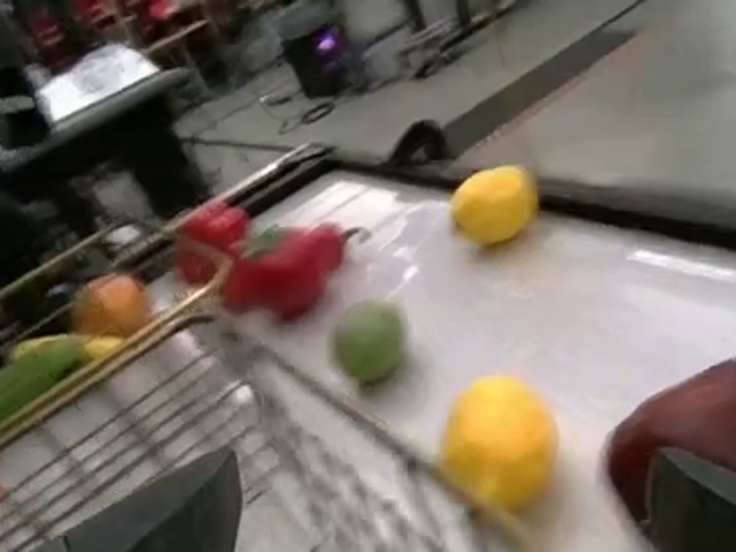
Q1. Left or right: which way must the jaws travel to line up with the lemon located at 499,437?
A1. Right

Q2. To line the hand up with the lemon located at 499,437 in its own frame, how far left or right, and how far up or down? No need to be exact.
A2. 4cm right, then 6cm down

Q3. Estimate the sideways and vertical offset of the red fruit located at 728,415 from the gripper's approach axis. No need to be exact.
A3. 10cm right, then 4cm down

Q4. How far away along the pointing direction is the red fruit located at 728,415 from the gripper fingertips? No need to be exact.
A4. Approximately 10cm

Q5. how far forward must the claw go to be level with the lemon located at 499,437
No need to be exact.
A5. Approximately 15cm

